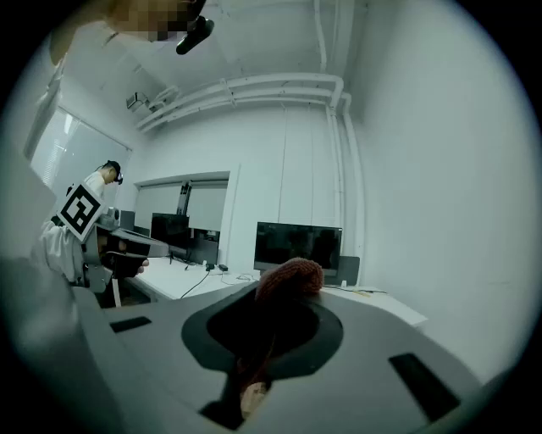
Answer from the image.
What depth does the camera see the monitor at pixel <298, 246> at?
2.9 feet

What depth does the camera see the cloth at pixel <289, 278> at?
0.3 feet

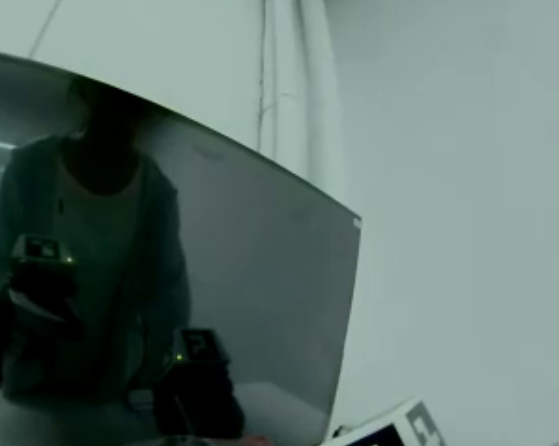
What depth does the camera see the monitor at pixel <57, 290> at?
0.5 feet

What depth does the camera see pixel <290, 267> at?
1.0 feet

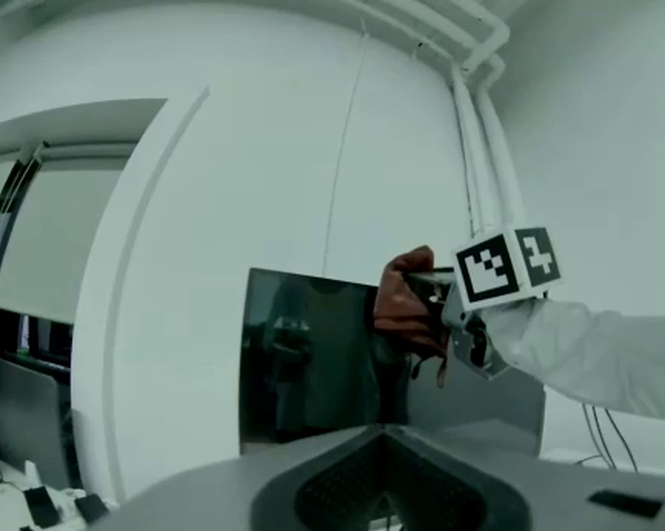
What depth does the camera see pixel <296, 233> at?
2.0 feet

What depth does the camera see the monitor at pixel <302, 367> at?
0.9 feet

